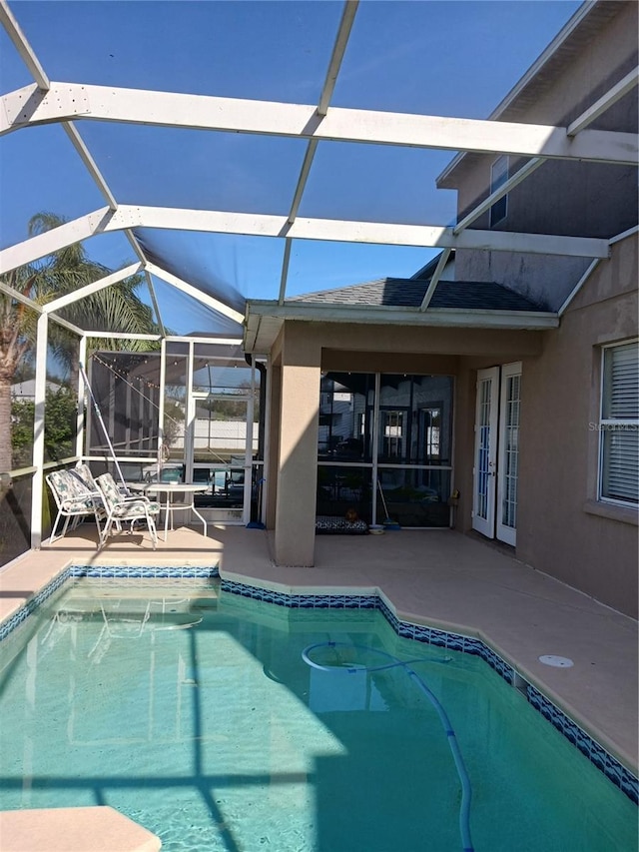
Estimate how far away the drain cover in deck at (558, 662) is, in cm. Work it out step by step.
Edges: (539, 658), (573, 664)
Real size ≈ 24.7 cm
Size in the image = √((573 - 539)² + (664 - 658)²) = 35 px
Focal length ≈ 630 px
Distance from the camera = focal length × real size / size in the image = 630 × 24.7 / 35 = 444.6 cm
